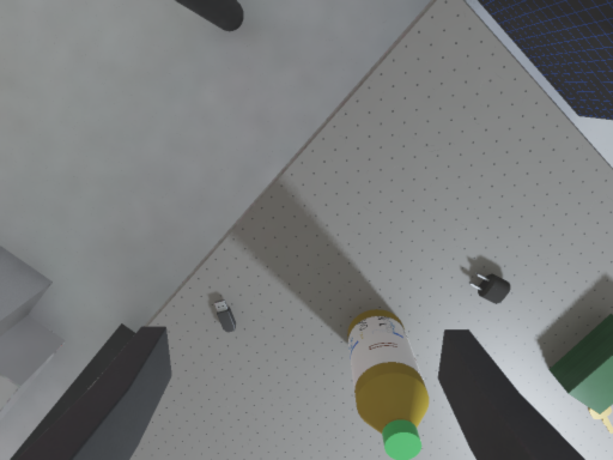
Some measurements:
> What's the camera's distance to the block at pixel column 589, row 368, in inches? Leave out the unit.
17.4
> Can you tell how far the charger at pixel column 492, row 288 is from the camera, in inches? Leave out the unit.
17.0
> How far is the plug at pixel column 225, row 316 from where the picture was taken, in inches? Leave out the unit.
18.1
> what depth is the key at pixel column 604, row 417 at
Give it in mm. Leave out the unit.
504
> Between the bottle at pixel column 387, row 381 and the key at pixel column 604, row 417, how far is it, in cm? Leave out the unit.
34.9
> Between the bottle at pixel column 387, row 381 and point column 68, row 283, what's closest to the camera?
bottle at pixel column 387, row 381
